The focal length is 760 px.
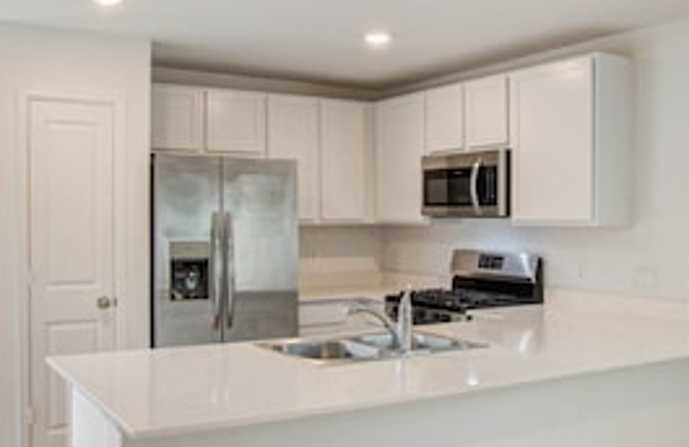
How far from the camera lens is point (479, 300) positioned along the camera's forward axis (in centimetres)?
467

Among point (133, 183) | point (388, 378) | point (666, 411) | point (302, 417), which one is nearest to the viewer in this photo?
point (302, 417)

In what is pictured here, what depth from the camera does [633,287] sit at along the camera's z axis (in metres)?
4.07

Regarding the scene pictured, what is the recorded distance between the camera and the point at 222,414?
2.04m

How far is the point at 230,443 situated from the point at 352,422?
433 mm

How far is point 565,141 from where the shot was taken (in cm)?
404

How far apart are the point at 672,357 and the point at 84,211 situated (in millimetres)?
2872

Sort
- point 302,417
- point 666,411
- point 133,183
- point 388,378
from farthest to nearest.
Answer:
point 133,183
point 666,411
point 388,378
point 302,417

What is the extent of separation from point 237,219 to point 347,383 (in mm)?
2101

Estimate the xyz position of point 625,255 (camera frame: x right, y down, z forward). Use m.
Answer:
(1.46, 0.17, 4.12)

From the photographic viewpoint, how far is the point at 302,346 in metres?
3.05

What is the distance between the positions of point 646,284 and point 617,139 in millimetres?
756

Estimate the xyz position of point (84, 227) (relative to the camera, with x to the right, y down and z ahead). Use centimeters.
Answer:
(-140, 2, 399)

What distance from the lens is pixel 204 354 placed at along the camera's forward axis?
279 centimetres

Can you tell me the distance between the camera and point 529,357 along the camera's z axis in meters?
2.90

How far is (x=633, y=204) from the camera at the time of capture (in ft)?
13.3

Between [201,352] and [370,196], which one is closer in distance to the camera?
[201,352]

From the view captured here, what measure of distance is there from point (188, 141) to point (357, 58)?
3.82 ft

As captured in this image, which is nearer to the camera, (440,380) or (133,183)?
(440,380)

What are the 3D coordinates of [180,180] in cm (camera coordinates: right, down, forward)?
(-92, -24, 418)

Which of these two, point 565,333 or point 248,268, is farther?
point 248,268

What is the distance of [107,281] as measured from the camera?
13.3 feet

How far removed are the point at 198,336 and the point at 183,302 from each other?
22 cm
